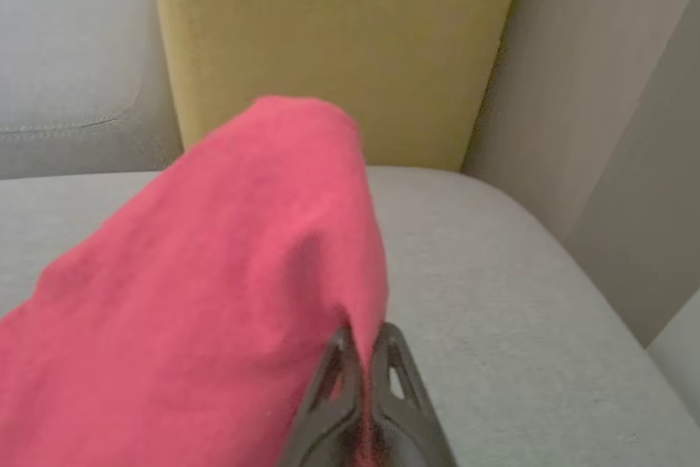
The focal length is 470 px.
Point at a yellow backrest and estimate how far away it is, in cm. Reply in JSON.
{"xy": [342, 13], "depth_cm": 38.1}
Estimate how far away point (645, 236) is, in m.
0.429
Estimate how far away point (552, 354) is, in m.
0.266
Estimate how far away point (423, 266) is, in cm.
30.7
